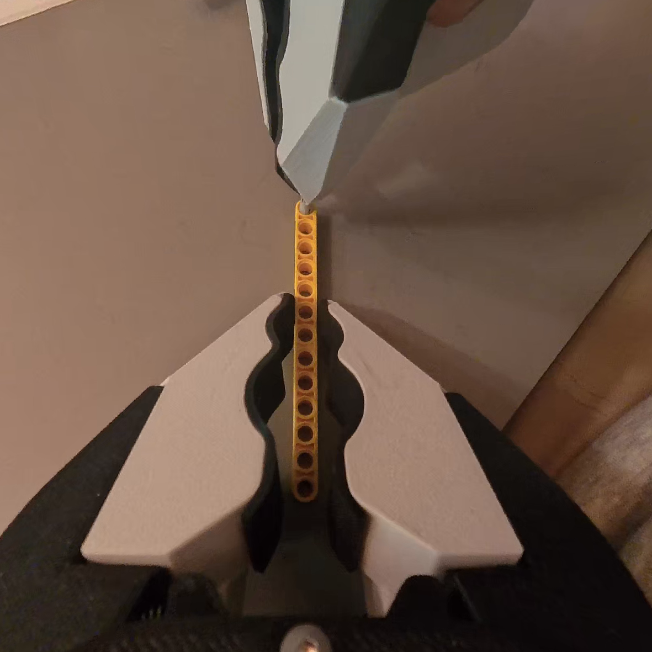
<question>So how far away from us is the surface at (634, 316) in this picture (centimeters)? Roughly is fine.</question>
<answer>Its depth is about 17 cm.</answer>
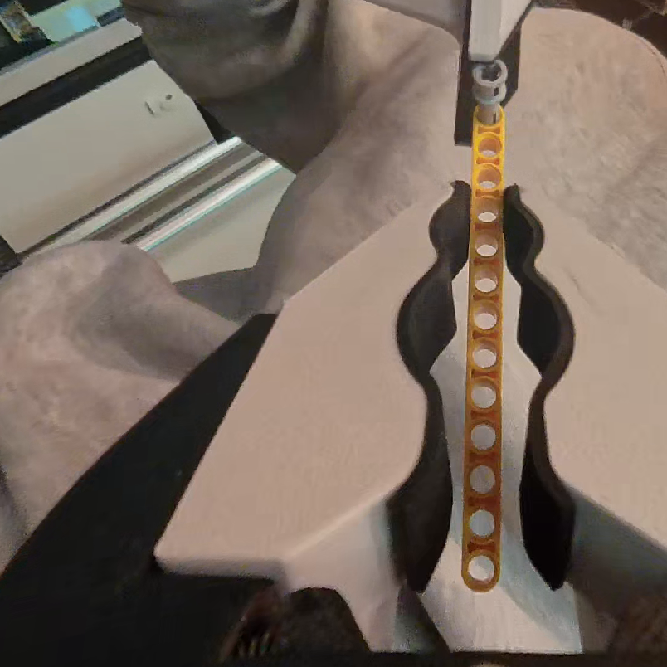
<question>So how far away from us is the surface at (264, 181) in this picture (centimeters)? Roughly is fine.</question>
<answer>Its depth is about 329 cm.</answer>
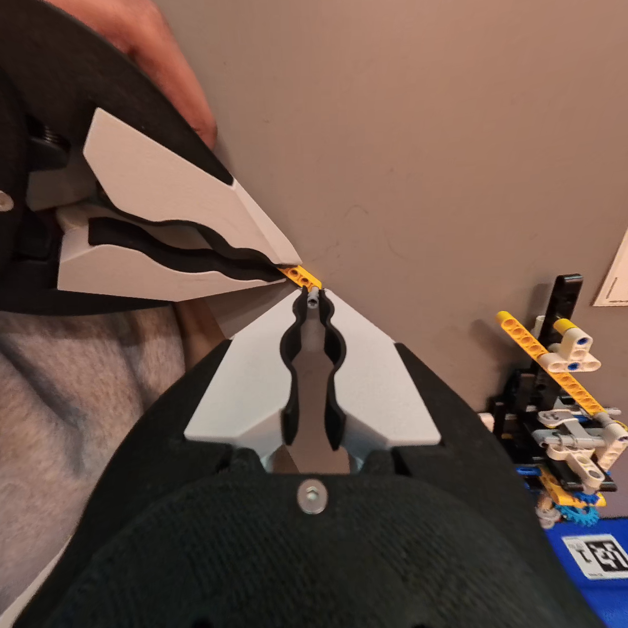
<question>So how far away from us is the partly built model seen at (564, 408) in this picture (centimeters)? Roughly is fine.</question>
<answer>Its depth is about 18 cm.</answer>
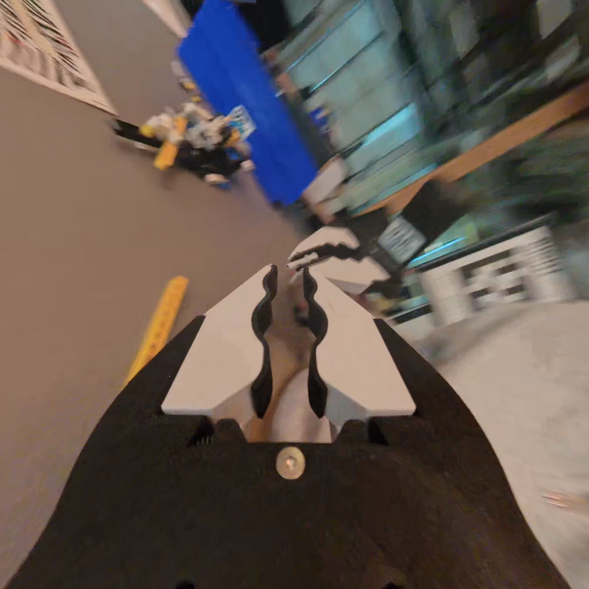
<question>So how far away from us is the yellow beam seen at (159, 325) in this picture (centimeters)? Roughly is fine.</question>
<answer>Its depth is about 15 cm.</answer>
